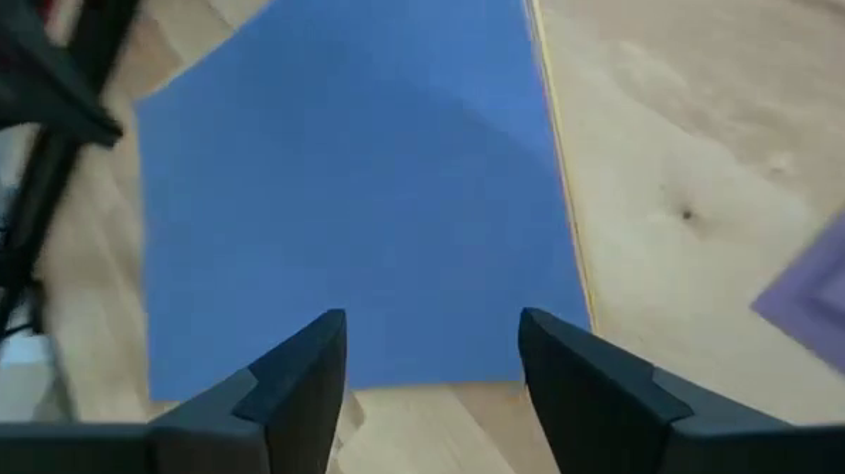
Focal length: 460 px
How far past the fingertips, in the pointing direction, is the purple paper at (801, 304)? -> 2.2 cm
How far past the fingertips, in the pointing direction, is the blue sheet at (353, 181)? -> 13.6 cm
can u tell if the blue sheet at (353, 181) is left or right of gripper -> left
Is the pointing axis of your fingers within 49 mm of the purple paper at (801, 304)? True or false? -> false
